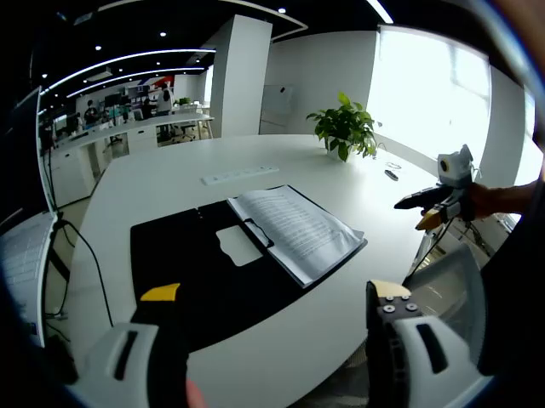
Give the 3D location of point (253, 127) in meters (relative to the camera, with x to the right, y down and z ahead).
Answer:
(-0.391, -1.384, 3.032)

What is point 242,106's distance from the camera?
2.65 metres

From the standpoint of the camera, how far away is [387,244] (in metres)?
0.39

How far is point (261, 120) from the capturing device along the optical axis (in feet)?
12.51

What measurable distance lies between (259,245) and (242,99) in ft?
9.54

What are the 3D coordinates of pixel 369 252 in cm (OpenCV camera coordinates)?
(22.0, 11.2, 36.8)

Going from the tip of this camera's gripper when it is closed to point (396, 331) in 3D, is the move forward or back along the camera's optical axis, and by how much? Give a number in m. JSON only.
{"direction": "back", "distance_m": 0.068}

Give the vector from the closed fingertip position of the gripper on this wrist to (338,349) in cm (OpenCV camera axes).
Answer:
(9.0, 15.6, 7.1)

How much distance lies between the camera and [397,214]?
52.7 centimetres

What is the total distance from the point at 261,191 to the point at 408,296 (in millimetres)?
470

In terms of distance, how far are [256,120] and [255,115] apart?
105 millimetres

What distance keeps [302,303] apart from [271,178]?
0.46m

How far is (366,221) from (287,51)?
3.84 m

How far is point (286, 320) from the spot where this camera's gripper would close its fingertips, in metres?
0.16

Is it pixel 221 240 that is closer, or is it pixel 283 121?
pixel 221 240

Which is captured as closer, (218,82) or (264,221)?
(264,221)

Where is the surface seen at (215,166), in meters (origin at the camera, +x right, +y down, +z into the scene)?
(-0.238, -0.152, 0.677)

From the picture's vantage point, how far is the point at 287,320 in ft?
0.76

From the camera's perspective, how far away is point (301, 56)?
2.49 metres

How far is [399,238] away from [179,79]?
8.18 metres

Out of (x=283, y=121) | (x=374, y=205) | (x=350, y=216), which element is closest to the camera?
(x=350, y=216)

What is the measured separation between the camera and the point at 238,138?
1.09 m

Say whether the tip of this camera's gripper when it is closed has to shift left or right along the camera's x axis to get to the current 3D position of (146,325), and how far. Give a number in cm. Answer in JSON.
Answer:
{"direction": "left", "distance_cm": 5.9}

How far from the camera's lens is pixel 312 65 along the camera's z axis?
7.921ft

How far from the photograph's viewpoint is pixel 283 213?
0.44 m

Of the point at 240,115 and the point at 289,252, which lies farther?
the point at 240,115

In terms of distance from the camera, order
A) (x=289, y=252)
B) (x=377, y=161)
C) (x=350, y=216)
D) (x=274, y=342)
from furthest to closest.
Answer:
(x=377, y=161), (x=350, y=216), (x=289, y=252), (x=274, y=342)
